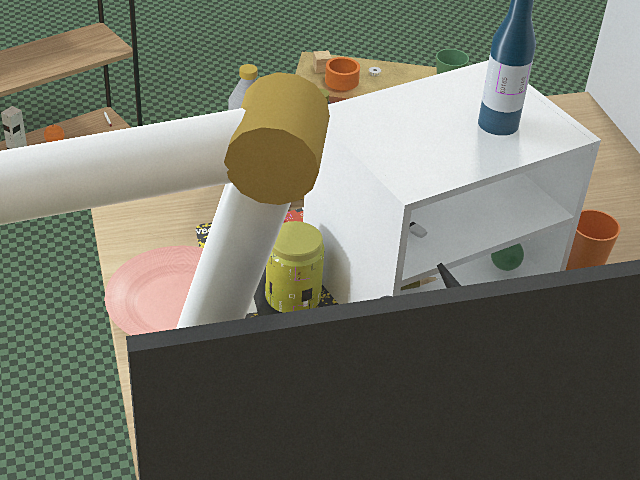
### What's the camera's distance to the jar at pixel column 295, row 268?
5.2 feet

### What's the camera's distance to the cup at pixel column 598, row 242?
5.4 feet

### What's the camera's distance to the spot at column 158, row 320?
5.3 feet

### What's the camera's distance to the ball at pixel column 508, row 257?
5.5 feet

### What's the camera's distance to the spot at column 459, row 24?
13.4 feet

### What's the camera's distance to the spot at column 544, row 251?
5.6 feet

